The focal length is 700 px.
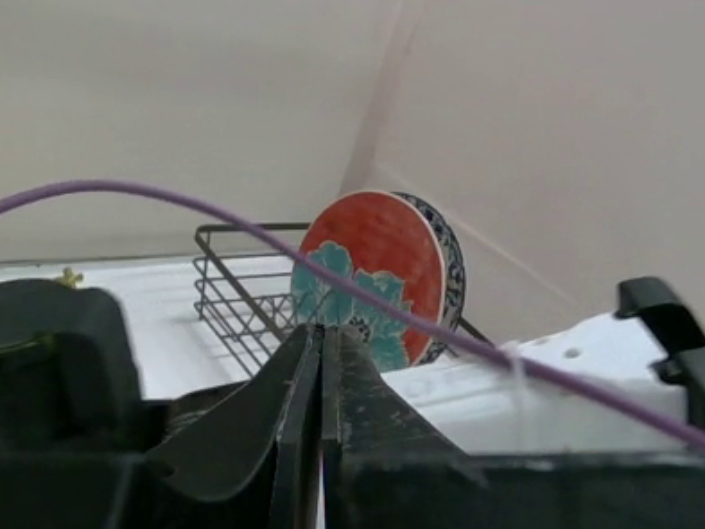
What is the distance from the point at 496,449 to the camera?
0.30 meters

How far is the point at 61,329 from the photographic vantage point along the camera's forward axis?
267 millimetres

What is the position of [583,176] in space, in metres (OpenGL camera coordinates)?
(0.282, 0.107, -0.854)

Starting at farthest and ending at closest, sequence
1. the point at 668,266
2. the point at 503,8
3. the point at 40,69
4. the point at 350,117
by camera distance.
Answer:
the point at 350,117, the point at 503,8, the point at 668,266, the point at 40,69

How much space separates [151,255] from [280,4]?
0.36 m

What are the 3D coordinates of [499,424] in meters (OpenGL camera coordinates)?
(0.062, -0.067, -0.295)

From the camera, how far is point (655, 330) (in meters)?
0.33

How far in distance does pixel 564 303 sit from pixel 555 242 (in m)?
0.08

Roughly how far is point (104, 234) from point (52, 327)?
0.61m

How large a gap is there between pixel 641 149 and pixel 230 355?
0.52 meters

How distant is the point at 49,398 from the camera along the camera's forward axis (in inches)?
10.61

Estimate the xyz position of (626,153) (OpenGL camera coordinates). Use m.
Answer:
(0.317, 0.129, -0.810)

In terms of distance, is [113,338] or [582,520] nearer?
[582,520]

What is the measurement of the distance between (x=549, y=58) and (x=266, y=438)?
2.822ft

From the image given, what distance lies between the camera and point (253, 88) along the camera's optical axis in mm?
891

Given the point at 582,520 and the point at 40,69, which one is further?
the point at 40,69

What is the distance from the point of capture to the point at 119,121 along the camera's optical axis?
787 millimetres

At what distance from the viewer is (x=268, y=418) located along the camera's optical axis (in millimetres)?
92

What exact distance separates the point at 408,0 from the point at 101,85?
0.46 m

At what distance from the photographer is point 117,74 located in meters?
0.76

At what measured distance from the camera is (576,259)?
87.7 centimetres

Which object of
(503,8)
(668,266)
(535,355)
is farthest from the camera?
(503,8)

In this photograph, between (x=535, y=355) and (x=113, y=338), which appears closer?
(x=113, y=338)
